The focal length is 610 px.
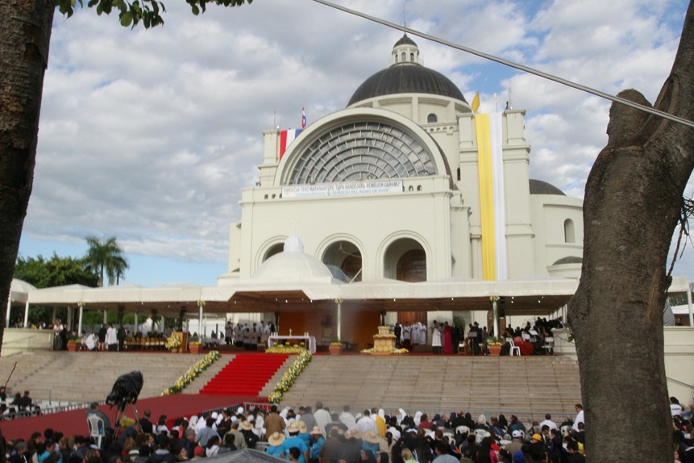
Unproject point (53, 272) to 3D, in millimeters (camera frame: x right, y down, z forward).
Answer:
(-17970, 2491, 37381)

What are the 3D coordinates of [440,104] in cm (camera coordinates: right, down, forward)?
(570, -774, 3746)

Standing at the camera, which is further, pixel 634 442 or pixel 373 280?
pixel 373 280

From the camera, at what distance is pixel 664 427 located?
261 cm

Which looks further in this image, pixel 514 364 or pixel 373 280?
pixel 373 280

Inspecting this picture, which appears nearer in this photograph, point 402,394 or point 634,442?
point 634,442

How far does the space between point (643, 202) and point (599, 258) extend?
0.31m

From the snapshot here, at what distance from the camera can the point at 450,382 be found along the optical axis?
1578 cm

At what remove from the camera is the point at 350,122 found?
1185 inches

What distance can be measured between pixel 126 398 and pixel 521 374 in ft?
32.6

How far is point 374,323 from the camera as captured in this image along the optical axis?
88.6 feet

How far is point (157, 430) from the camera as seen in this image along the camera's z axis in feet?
29.2

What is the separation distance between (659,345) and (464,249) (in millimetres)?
27461

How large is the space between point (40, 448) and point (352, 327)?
67.8 feet

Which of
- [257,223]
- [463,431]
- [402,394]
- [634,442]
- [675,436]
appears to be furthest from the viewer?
[257,223]

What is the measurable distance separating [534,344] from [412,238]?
28.9ft

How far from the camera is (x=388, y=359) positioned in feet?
58.3

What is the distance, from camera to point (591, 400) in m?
2.69

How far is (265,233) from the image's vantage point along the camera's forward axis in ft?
93.9

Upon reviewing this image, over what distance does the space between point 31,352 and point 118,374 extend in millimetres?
5168

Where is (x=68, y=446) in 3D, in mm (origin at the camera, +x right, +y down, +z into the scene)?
(-3350, 2580, 7310)

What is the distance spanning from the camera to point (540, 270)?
32.5m

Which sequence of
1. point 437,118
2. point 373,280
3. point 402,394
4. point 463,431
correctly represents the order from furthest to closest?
point 437,118
point 373,280
point 402,394
point 463,431
